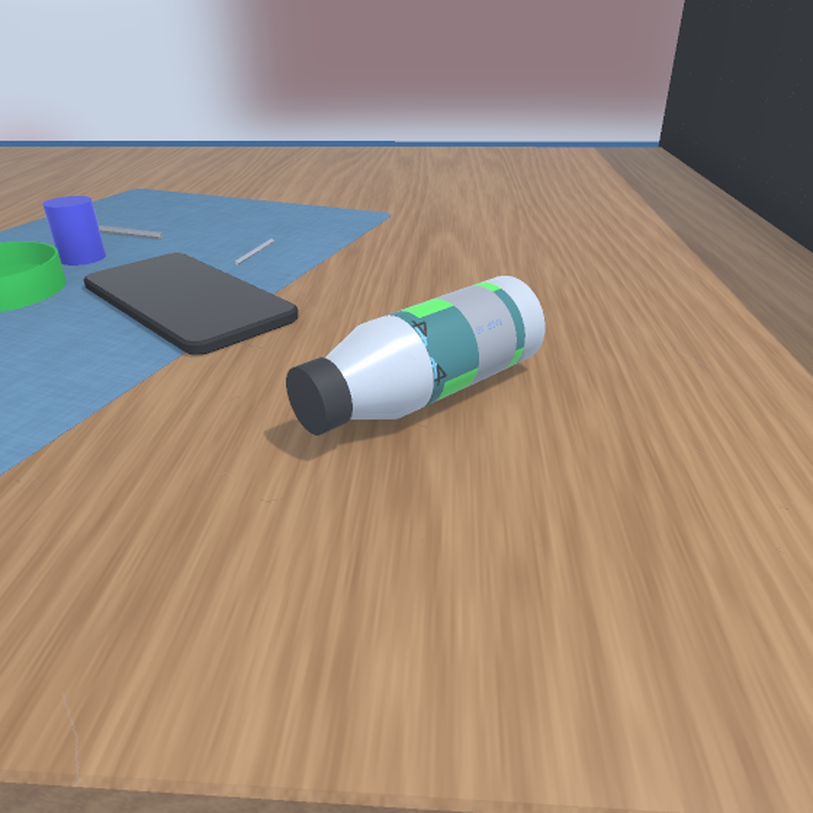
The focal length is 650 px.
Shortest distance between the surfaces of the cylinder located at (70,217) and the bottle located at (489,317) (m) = 0.29
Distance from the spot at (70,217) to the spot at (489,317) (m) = 0.34
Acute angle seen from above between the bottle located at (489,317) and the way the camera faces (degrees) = 50
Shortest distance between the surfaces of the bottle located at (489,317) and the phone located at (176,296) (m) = 0.09
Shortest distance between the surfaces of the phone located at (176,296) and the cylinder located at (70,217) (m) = 0.04
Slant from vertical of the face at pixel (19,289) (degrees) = 1
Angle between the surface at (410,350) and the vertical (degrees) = 43
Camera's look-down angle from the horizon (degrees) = 31
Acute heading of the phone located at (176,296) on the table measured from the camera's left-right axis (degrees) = 46
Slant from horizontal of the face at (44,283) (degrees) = 89
